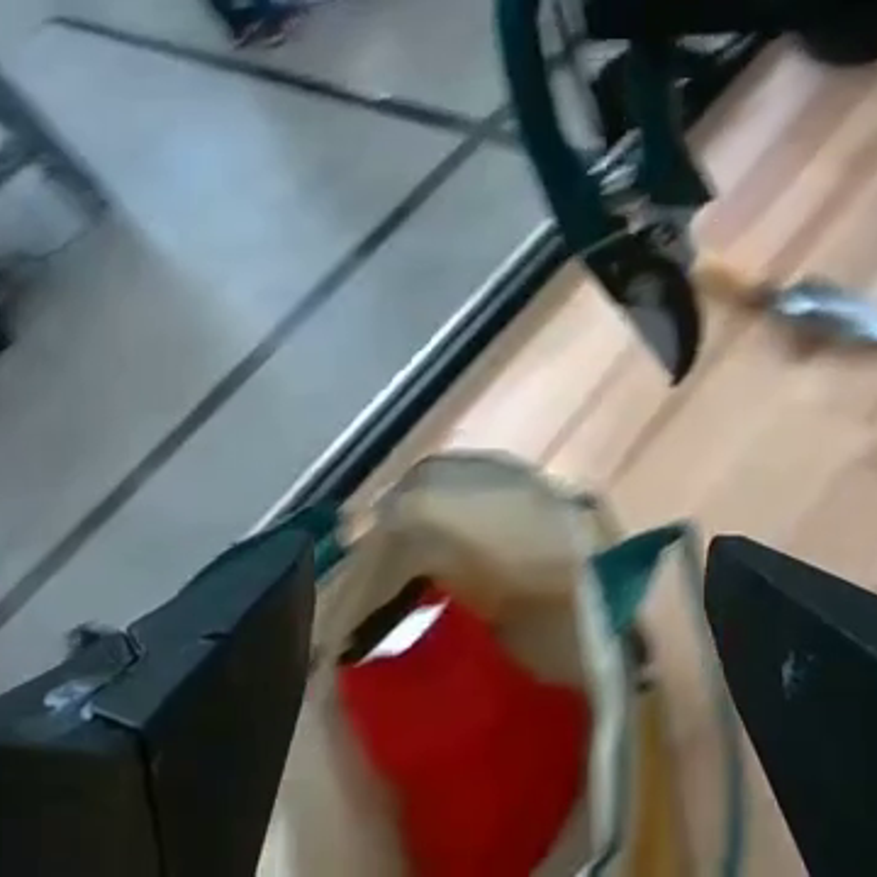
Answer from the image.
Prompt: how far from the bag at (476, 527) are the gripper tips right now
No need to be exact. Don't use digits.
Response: twenty-one centimetres

